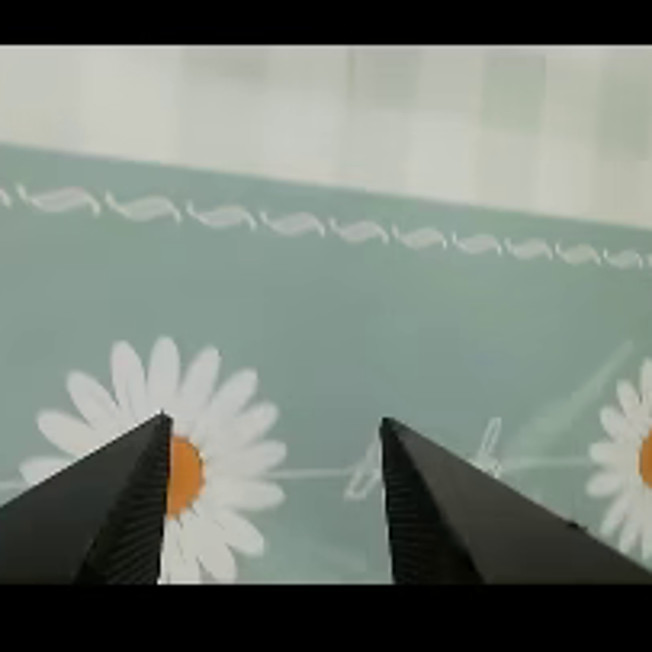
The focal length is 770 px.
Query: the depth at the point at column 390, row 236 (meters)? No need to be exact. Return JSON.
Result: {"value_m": 0.38}
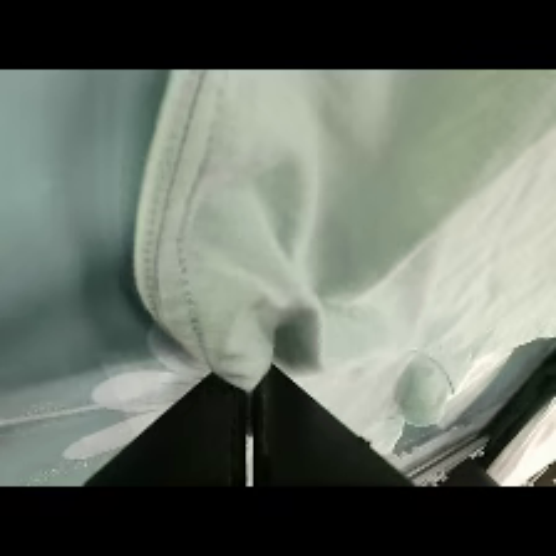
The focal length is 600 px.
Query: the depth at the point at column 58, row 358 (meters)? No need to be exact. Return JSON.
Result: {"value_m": 0.13}
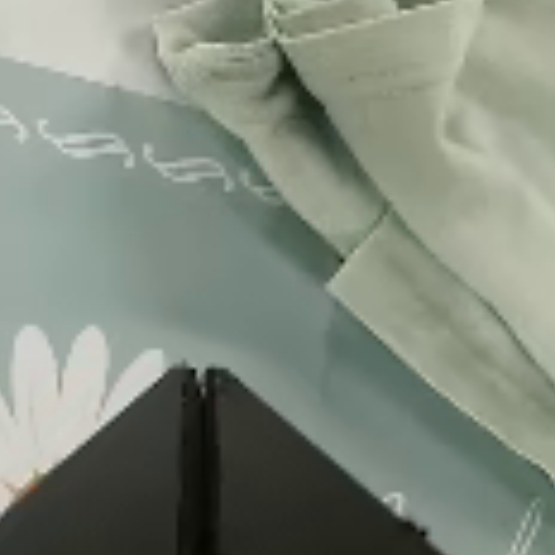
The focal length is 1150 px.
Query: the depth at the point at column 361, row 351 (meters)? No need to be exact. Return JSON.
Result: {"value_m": 0.39}
